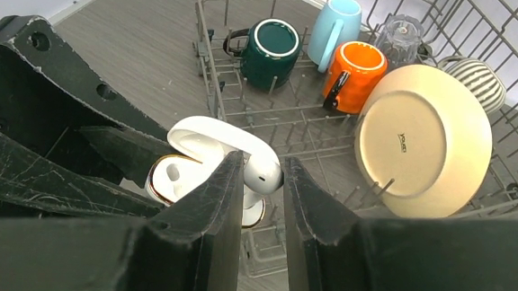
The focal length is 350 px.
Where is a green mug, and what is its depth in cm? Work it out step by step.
Pixel: (271, 52)
Endpoints: (240, 70), (295, 31)
Size in the image = √((295 − 240)² + (70 − 31)²) = 67 px
Real size ≈ 10.9 cm
Distance = focal length × real size ÷ size in the image = 350 × 10.9 ÷ 67 = 56.9 cm
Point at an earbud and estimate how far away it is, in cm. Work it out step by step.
Pixel: (263, 173)
Endpoints: (256, 191), (270, 160)
Size in the image = √((270 − 256)² + (191 − 160)²) = 34 px
Real size ≈ 1.4 cm
Distance = focal length × real size ÷ size in the image = 350 × 1.4 ÷ 34 = 14.4 cm
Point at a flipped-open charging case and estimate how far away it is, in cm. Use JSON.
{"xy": [205, 139], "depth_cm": 15.3}
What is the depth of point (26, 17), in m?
0.139
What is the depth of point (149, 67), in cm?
61.1
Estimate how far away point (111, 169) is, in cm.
19.0
